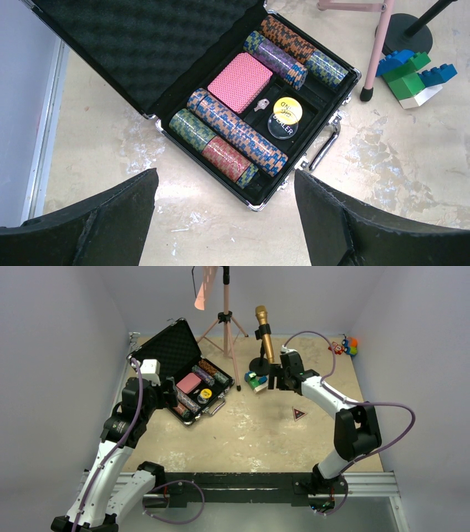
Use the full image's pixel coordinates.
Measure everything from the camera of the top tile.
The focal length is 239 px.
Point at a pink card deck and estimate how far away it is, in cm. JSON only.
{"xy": [239, 81], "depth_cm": 40.0}
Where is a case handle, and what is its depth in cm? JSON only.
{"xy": [327, 145], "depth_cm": 40.0}
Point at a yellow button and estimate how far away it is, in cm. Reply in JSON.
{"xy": [289, 108], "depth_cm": 40.9}
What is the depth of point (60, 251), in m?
0.064
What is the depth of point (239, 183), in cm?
34.4
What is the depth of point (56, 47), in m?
0.440
